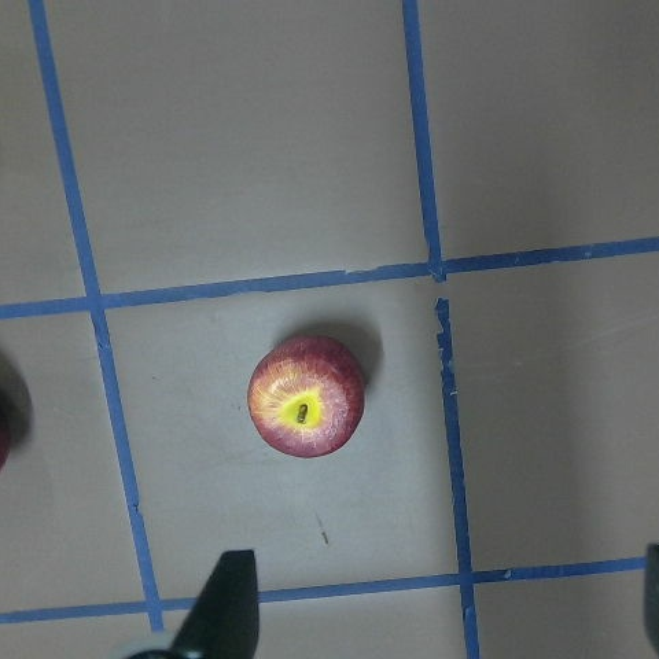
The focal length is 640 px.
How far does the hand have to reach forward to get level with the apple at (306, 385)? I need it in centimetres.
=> 23.0 cm
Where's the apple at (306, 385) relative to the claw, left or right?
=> left
